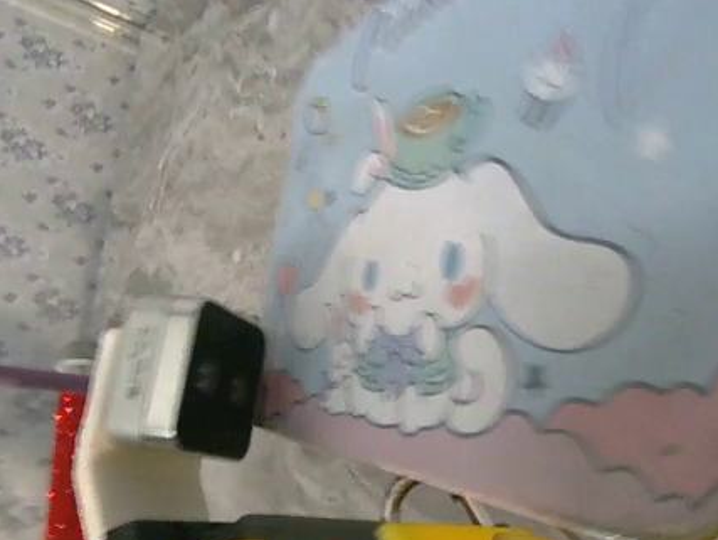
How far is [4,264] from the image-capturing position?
729mm

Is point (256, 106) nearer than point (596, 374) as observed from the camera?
No

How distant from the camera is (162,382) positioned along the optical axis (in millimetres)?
166

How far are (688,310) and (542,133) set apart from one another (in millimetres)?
45

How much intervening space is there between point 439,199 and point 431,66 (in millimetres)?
35

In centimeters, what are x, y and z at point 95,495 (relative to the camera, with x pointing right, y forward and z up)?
(-6.6, 16.1, -5.6)

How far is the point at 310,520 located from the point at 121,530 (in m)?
0.04

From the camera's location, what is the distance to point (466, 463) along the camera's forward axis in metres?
0.12

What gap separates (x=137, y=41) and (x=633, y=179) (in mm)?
845

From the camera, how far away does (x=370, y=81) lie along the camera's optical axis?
185 mm

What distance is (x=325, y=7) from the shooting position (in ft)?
1.36

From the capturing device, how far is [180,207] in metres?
0.56

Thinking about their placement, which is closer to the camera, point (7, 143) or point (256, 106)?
point (256, 106)

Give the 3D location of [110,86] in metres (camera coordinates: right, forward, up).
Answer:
(-0.307, 0.833, 0.225)

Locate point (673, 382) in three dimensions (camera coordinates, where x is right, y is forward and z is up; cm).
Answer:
(4.5, 9.1, -1.6)

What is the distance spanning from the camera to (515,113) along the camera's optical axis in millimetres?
130

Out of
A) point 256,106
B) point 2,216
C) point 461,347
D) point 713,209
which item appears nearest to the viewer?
point 713,209

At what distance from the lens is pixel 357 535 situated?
13.5 centimetres

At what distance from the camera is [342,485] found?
29.1 cm

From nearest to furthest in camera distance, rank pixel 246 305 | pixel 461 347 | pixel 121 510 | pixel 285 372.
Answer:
pixel 461 347 → pixel 121 510 → pixel 285 372 → pixel 246 305

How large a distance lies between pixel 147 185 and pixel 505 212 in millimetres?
581

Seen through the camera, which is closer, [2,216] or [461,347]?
[461,347]

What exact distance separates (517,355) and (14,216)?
2.478ft
